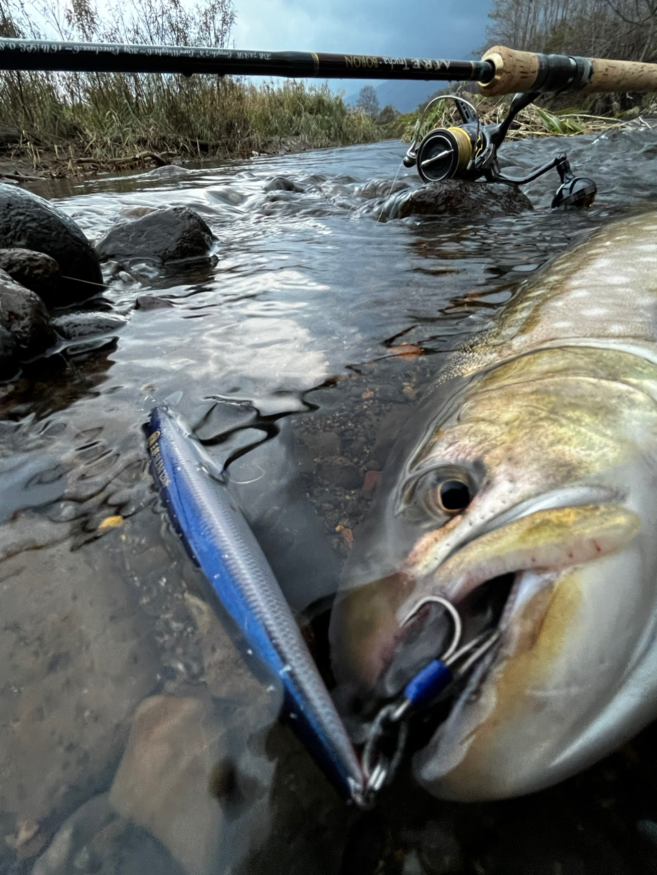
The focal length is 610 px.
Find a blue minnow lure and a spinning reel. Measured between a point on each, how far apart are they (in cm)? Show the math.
Blue minnow lure: pixel (249, 593), depth ~ 11.6 cm
Spinning reel: pixel (482, 154), depth ~ 43.1 cm
Gap across the image ~ 26.2 cm
Depth gap = 43.1 - 11.6 = 31.5 cm
Distance = sqrt(gap across the image**2 + depth gap**2) = sqrt(26.2**2 + 31.5**2) = 41.0 cm
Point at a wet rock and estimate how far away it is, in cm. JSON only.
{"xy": [458, 200], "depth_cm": 41.3}
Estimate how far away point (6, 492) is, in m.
0.156
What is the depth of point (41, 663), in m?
0.123
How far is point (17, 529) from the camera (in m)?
0.147
